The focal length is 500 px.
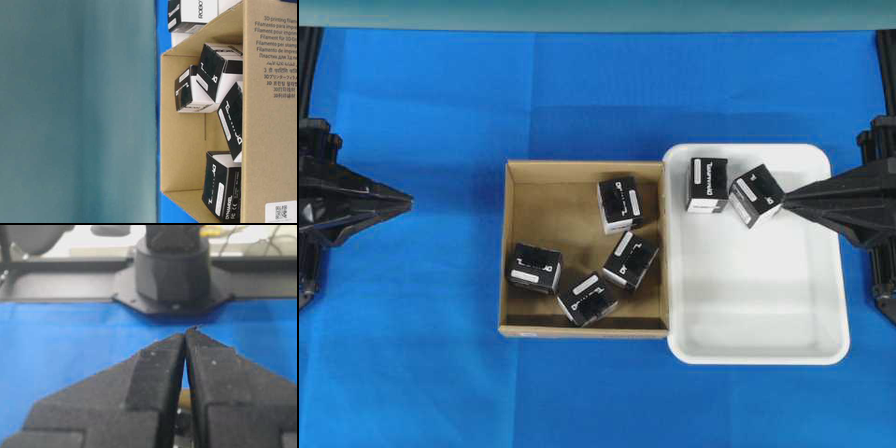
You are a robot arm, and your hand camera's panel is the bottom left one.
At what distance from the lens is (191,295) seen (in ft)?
2.57

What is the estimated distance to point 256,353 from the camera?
688 mm

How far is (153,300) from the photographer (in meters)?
0.79

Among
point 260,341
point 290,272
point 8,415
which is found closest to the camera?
point 8,415

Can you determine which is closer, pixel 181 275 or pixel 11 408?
pixel 11 408

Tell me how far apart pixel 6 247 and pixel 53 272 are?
99 mm

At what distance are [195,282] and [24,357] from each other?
0.28 metres

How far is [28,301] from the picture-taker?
0.83 metres

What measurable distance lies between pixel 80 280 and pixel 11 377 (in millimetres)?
296

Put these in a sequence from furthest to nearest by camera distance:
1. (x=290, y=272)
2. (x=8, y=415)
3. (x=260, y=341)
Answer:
(x=290, y=272) > (x=260, y=341) > (x=8, y=415)

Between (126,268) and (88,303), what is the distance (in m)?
0.15

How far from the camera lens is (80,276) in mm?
915

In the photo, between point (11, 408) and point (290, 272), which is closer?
point (11, 408)

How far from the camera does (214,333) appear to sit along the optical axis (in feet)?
2.41

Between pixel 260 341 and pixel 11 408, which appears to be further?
pixel 260 341

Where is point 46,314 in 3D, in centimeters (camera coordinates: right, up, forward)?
(-15.8, 3.5, 79.4)

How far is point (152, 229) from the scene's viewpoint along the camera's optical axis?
2.450 ft

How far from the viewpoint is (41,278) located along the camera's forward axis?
91.1cm

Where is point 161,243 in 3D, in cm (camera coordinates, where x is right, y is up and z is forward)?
(2.0, 14.0, 75.7)

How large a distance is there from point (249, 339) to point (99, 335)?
21.6cm

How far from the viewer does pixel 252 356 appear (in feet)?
2.23

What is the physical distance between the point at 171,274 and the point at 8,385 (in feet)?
0.94

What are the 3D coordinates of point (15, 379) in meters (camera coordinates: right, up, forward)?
(-0.168, -0.055, 0.647)
